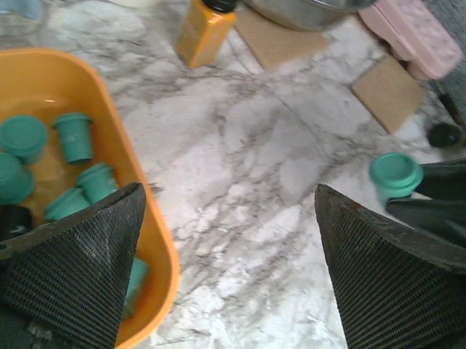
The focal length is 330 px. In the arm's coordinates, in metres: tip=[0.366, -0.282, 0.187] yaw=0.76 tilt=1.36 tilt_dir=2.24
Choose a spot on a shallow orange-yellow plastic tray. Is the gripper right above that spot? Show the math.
Shallow orange-yellow plastic tray: at (43, 84)
Spot straight below the gripper: (162, 237)
Gap right in the picture ≈ -0.115 m
Gap up in the picture ≈ 0.136 m
Picture right, in the arm's axes = (cos(yaw), sin(yaw)) = (cos(0.76), sin(0.76)) = (0.725, 0.689)
Picture up, in the arm's axes = (-sin(yaw), cos(yaw)) = (-0.689, 0.725)
Move = gap right · picture right + gap up · picture up = -0.115 · (0.725, 0.689) + 0.136 · (-0.689, 0.725) = (-0.177, 0.019) m
Target = tip + move = (0.366, -0.282) + (-0.177, 0.019) = (0.189, -0.263) m
Length of the move = √((-0.177)² + 0.019²) = 0.178 m
Lined up (within 0.02 m)? 0.178 ≥ 0.02, so no
